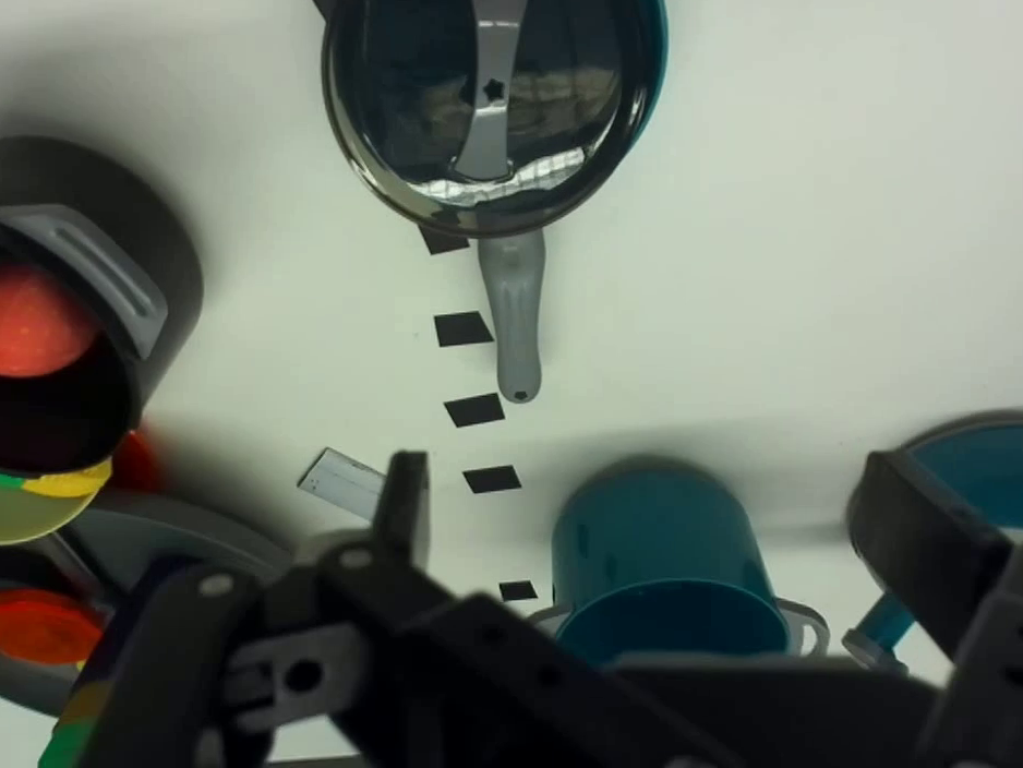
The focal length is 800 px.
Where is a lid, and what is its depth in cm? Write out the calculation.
Position in the image: (489, 76)
Opposite edges: (328, 109), (647, 109)
Apparent size = 647 - 328 = 319 px
True size ≈ 11.3 cm
Depth = focal length · true size / apparent size = 800 · 11.3 / 319 = 28.3 cm
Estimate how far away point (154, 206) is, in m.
0.314
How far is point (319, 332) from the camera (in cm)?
37.9
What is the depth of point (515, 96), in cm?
28.0
